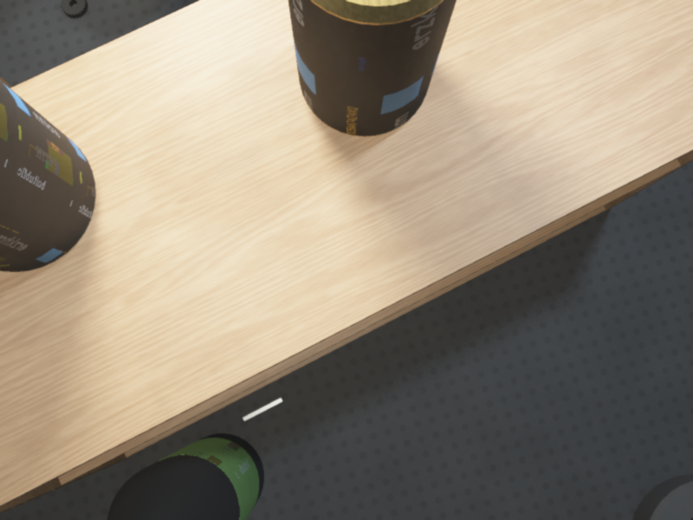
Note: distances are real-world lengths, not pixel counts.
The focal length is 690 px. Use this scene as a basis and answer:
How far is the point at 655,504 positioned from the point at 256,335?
1.391 ft

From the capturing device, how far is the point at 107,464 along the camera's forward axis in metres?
0.544

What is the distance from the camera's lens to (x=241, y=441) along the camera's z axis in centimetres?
58.9

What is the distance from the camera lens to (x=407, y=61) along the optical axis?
265 millimetres

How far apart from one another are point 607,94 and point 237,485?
0.336 meters

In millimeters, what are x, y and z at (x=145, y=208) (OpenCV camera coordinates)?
(-99, -25, 339)

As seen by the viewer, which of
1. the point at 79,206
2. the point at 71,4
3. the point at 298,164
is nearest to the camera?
the point at 79,206

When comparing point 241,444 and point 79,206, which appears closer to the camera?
point 79,206

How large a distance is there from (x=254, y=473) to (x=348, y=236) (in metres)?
0.284

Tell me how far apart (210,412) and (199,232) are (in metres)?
0.302

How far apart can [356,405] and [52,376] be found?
12.99 inches

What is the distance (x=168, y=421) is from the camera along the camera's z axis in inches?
18.10

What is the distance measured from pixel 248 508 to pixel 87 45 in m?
0.456

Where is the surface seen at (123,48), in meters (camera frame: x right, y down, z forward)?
(-0.114, -0.109, 0.352)

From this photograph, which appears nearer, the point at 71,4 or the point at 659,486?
the point at 659,486

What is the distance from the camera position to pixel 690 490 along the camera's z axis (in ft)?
1.867

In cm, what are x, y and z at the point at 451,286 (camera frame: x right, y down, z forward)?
(9.5, 2.4, 61.7)

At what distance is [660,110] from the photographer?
350 millimetres

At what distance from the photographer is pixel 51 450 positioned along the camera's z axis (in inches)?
12.63

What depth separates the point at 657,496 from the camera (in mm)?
582

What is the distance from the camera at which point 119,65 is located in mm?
350

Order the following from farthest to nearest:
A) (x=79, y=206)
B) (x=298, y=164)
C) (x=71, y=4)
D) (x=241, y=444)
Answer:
(x=71, y=4) → (x=241, y=444) → (x=298, y=164) → (x=79, y=206)

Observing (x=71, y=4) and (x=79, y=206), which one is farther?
(x=71, y=4)
